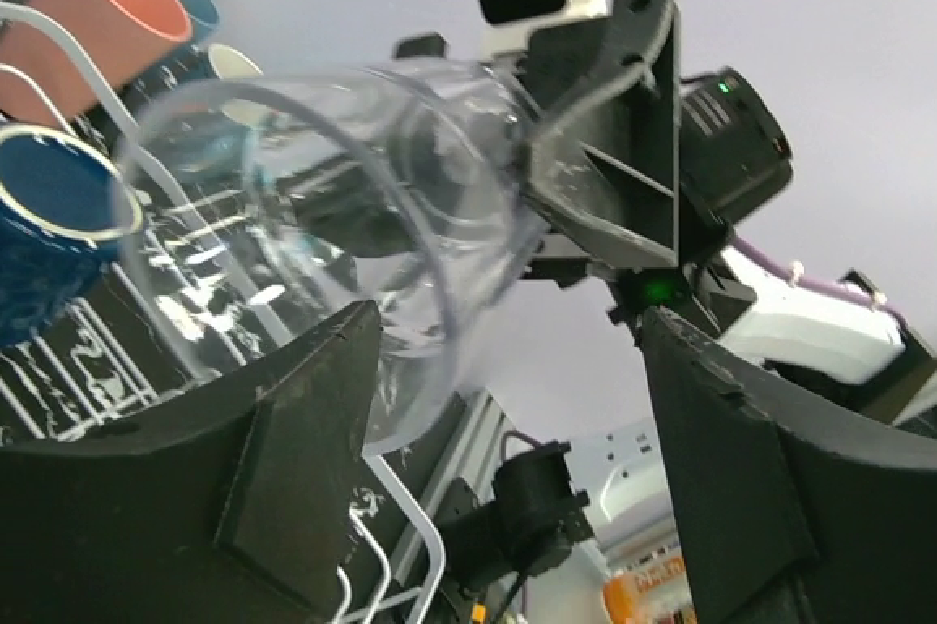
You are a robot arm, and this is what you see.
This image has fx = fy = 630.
Q1. If the dish rack at [91, 389] were pushed to the left in the image, would it end up nearer the photo's centre?
[a] no
[b] yes
A1. [a]

Q2. Relative to the dish rack at [91, 389], is the camera's pointing error a leftward one?
[a] yes
[b] no
A2. [b]

